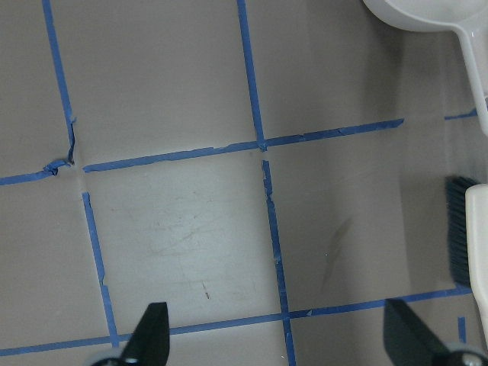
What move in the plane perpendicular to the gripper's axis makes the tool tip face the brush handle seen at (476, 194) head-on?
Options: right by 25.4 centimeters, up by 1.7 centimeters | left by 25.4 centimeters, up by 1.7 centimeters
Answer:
right by 25.4 centimeters, up by 1.7 centimeters
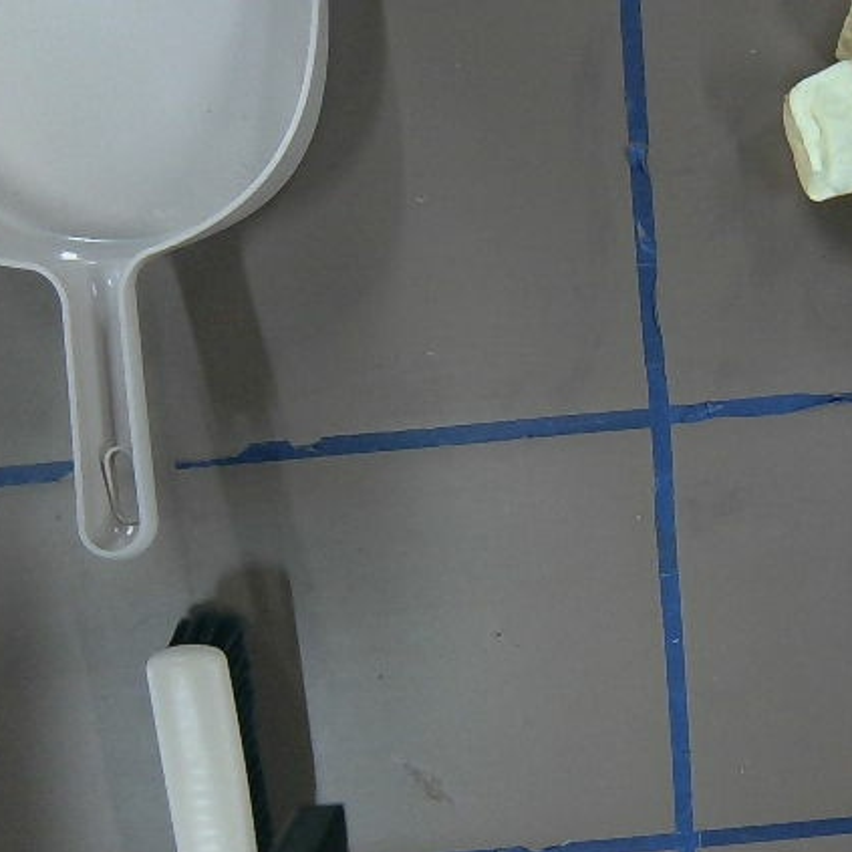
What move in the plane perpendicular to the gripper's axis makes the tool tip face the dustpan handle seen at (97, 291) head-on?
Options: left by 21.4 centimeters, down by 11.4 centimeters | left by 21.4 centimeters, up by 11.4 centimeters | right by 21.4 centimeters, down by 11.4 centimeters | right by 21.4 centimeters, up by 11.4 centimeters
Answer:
left by 21.4 centimeters, up by 11.4 centimeters
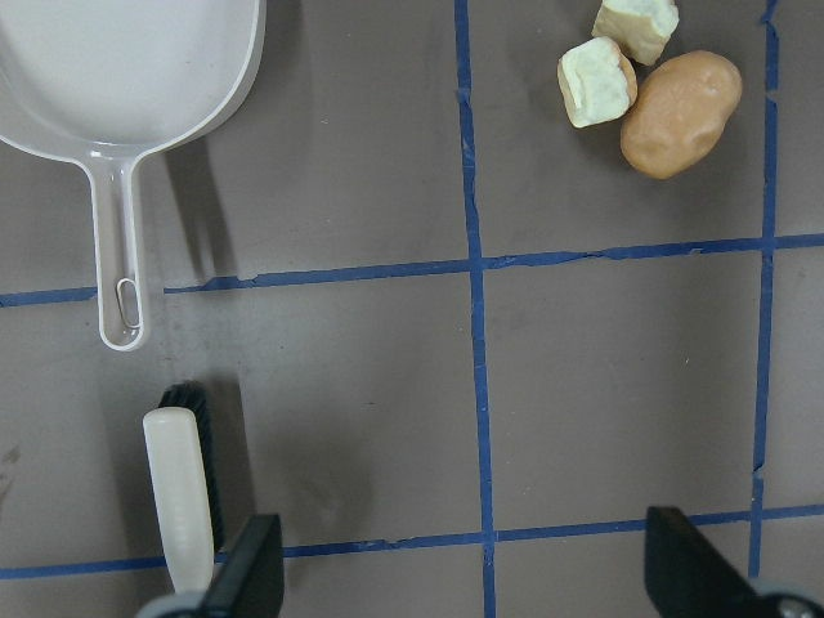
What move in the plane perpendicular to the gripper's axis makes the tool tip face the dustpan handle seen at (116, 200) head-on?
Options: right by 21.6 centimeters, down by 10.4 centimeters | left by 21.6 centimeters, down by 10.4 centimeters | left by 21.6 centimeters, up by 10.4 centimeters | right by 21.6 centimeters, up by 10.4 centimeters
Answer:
left by 21.6 centimeters, up by 10.4 centimeters
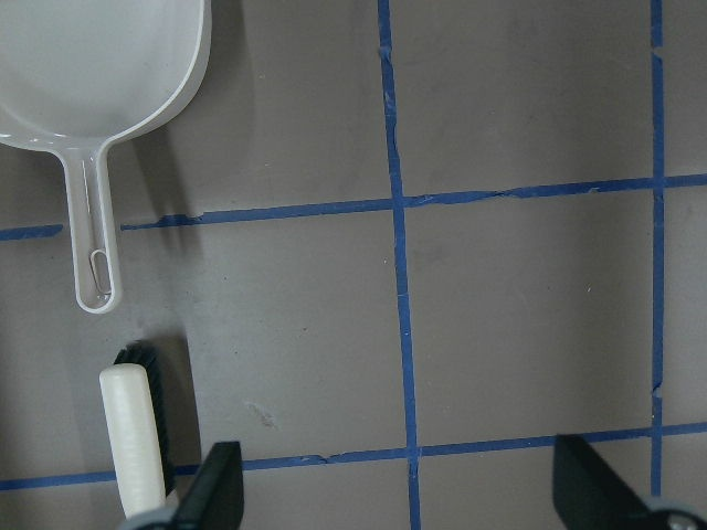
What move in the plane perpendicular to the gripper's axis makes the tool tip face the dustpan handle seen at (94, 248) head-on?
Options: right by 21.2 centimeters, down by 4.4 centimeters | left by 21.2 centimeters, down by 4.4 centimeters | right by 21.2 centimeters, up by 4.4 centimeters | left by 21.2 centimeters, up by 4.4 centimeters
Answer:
left by 21.2 centimeters, up by 4.4 centimeters
